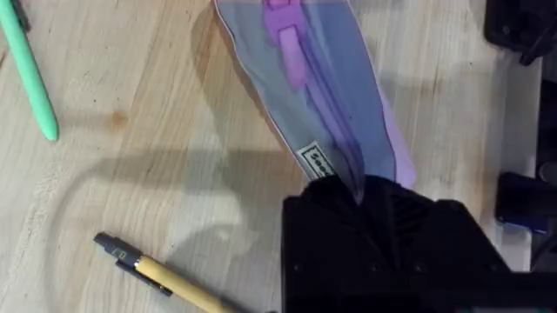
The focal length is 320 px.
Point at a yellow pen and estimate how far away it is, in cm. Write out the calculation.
Pixel: (165, 278)
Opposite edges: (155, 287), (166, 268)
Size in the image = √((166 - 155)² + (287 - 268)²) = 22 px
Physical size ≈ 1.4 cm
Distance from the camera = focal length × physical size / size in the image = 320 × 1.4 / 22 = 20.4 cm
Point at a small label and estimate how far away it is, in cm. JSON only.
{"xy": [318, 163], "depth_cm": 18.1}
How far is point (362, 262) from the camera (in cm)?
12.2
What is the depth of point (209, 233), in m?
0.234
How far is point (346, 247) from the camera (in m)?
0.130
